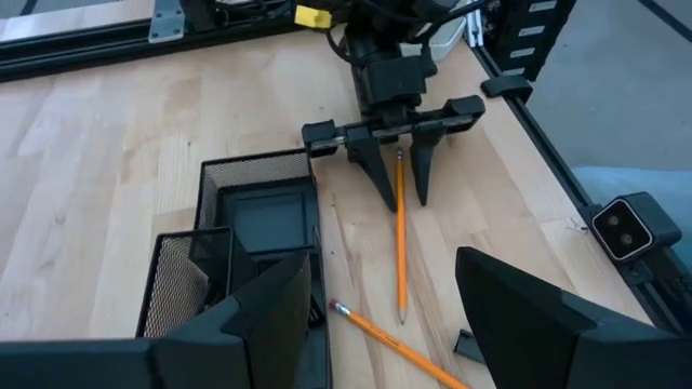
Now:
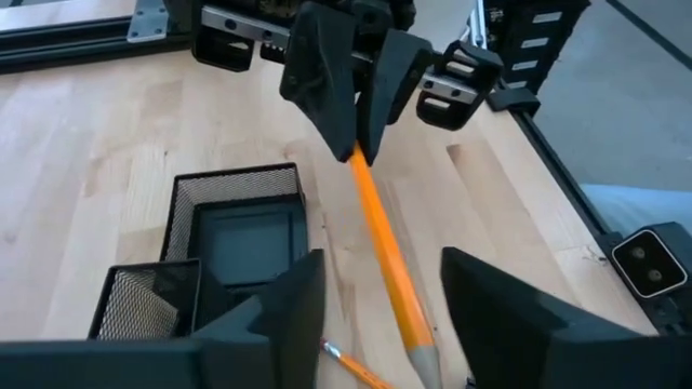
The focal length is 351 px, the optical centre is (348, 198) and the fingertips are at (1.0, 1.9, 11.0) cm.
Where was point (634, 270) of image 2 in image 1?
[609, 236]
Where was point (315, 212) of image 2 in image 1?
[325, 193]
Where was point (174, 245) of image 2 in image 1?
[204, 222]
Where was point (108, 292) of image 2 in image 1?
[157, 255]
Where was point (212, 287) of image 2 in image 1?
[240, 254]
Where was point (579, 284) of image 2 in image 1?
[562, 251]
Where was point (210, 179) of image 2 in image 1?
[231, 165]
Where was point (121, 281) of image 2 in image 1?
[166, 247]
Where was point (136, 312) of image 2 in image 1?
[179, 273]
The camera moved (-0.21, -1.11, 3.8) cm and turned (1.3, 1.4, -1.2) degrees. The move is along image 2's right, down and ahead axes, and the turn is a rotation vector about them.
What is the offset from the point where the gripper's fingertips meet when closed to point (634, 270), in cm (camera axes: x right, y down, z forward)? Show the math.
In image 1: (609, 236)
Lens distortion: small
With the camera's turn undone = (609, 236) rotated by (-1.3, -1.4, 1.2) degrees = (596, 249)
Parallax in x = 596 - 634 = -38 px
Pixels from centre = 596 - 348 = 248 px
Depth = (focal length · move right - pixels from centre · move ahead) / parallax = (351 · (-0.21) - 248 · 3.8) / (-38) = (-73.71 - 942.4) / (-38) = -1016.11 / (-38) = 26.7 cm
Right of the camera ≈ 22.0 cm
Down from the camera ≈ 5.6 cm
From the fingertips = (right, down, depth) - fingertips = (22.0, 5.6, 26.7) - (1.0, 1.9, 11.0) = (21.0, 3.7, 15.7) cm
Is that point where the fingertips would close? no
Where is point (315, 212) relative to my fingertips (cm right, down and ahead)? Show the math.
In image 1: (325, 193)
Lens distortion: small
With the camera's turn undone = (325, 193) rotated by (-1.3, -1.4, 1.2) degrees = (316, 200)
Parallax in y = 200 - 212 = -12 px
Pixels from centre = 200 - 198 = 2 px
Depth = (focal length · move down - pixels from centre · move ahead) / parallax = (351 · (-1.11) - 2 · 3.8) / (-12) = (-389.61 - 7.6) / (-12) = -397.21 / (-12) = 33.1 cm
Right of the camera = (x - centre x) · depth / focal length = (315 - 348) · 33.1 / 351 = -3.1 cm
Down from the camera = (y - centre y) · depth / focal length = (212 - 198) · 33.1 / 351 = 1.3 cm
From the fingertips = (right, down, depth) - fingertips = (-3.1, 1.3, 33.1) - (1.0, 1.9, 11.0) = (-4.1, -0.6, 22.1) cm
Is that point where the fingertips would close? no
